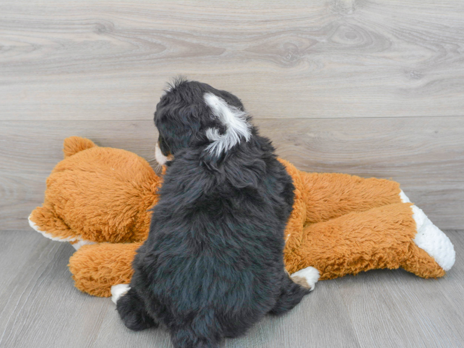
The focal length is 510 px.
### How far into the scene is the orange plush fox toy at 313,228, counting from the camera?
72cm.

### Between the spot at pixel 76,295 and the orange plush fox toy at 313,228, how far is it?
34cm.

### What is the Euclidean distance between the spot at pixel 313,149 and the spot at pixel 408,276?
22cm.

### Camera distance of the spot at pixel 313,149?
77cm.

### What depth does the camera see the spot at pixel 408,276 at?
71cm.

